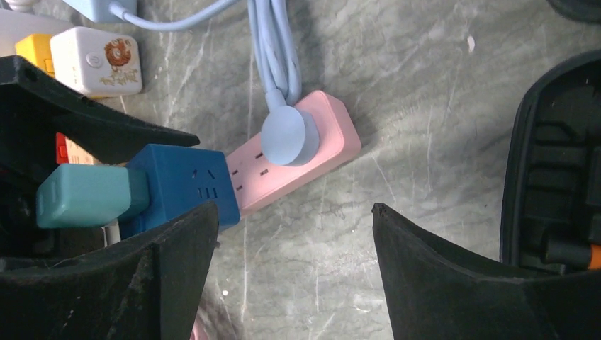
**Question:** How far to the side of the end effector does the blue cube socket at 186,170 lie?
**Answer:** It comes to 2.9 inches to the left.

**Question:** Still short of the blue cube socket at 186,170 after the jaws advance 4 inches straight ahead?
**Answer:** No.

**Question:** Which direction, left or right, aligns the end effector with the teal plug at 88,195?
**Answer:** The answer is left.

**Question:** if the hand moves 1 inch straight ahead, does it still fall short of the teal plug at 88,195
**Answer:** No.

